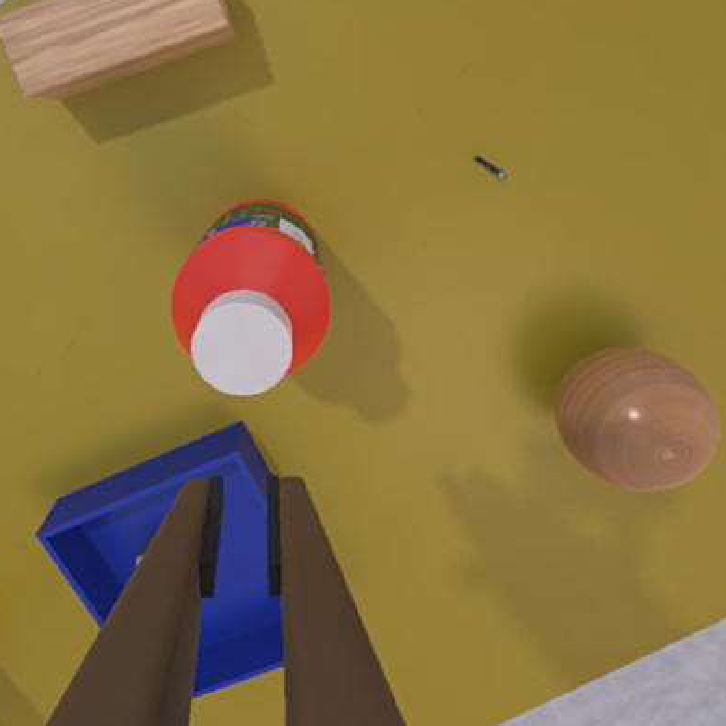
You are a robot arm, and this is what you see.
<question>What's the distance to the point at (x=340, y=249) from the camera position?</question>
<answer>Close to 29.1 cm.</answer>
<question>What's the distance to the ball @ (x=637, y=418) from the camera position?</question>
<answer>Close to 24.7 cm.</answer>
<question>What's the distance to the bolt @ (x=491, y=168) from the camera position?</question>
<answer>Close to 27.5 cm.</answer>
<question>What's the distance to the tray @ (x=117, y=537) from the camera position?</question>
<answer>Close to 33.8 cm.</answer>
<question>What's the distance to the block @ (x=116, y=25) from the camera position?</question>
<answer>Close to 22.8 cm.</answer>
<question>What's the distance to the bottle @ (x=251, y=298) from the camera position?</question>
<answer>Close to 17.4 cm.</answer>
